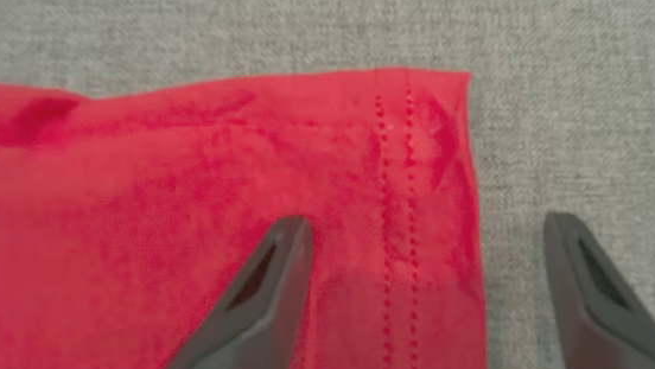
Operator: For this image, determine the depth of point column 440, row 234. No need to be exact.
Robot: 10 cm.
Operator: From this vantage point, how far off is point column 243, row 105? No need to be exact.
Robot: 11 cm.
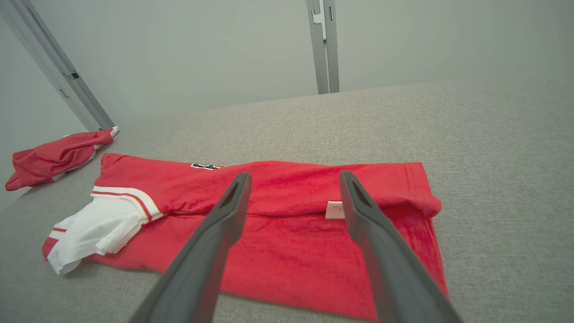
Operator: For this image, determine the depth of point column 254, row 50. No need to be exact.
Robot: 73 cm.
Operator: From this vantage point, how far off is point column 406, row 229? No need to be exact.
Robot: 18 cm.
